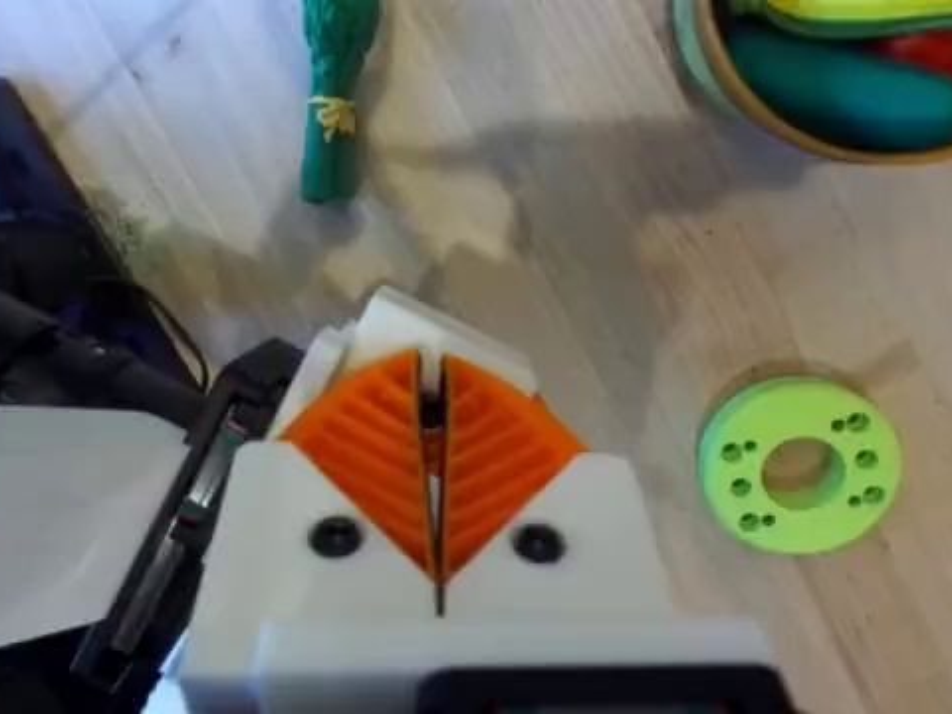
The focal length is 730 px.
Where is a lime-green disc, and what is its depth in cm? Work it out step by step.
Position in the image: (808, 518)
Opposite edges: (699, 465), (899, 465)
Apparent size = 899 - 699 = 200 px
Real size ≈ 9.0 cm
Distance from the camera = focal length * real size / apparent size = 730 * 9.0 / 200 = 32.9 cm
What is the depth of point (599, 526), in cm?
12.8
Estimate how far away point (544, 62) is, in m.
0.335
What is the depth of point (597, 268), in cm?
35.5
